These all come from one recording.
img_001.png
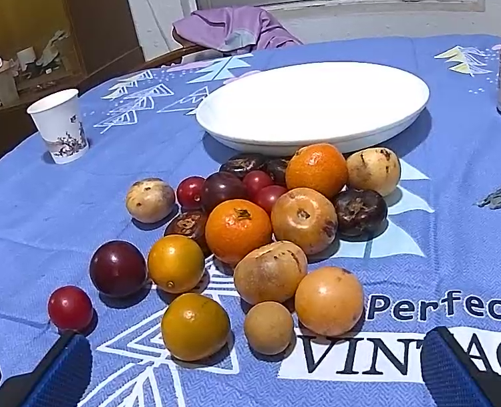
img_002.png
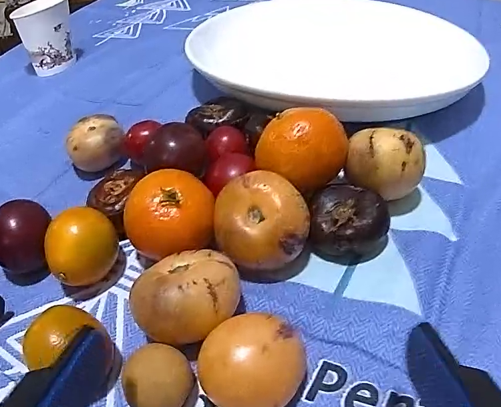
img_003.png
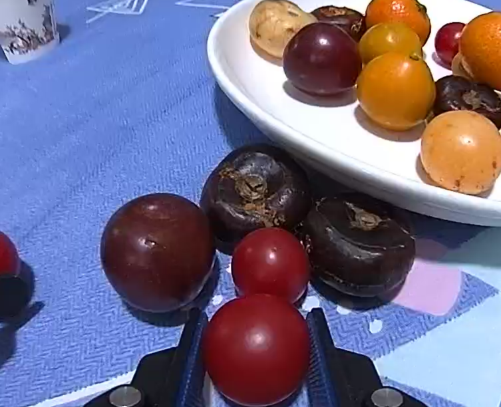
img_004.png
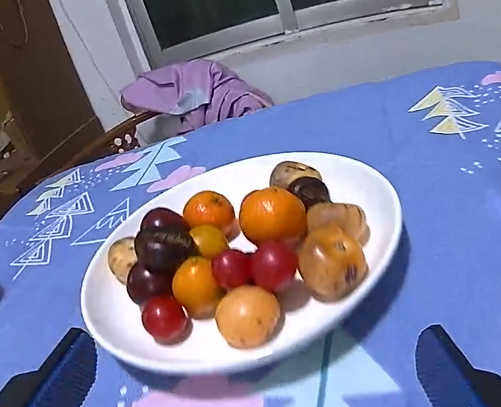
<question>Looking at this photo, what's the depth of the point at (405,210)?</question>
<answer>12.8in</answer>
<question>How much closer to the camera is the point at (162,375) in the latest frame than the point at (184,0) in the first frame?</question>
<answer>49.4in</answer>
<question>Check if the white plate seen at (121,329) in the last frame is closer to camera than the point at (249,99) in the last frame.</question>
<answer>yes</answer>
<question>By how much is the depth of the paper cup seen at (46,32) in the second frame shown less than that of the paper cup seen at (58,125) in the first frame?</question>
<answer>3.7in</answer>
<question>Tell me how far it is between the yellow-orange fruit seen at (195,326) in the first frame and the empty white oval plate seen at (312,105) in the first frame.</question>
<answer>13.7in</answer>
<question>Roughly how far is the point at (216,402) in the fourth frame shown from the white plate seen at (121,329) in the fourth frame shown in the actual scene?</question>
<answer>3.8in</answer>
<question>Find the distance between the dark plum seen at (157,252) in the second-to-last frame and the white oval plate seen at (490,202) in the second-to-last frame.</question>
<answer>4.2in</answer>
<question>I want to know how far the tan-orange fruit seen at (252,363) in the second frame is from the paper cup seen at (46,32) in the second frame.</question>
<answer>16.4in</answer>
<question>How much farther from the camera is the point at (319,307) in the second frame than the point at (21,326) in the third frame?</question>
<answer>1.4in</answer>
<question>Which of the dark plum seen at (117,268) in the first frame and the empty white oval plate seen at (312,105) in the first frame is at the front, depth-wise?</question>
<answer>the dark plum</answer>
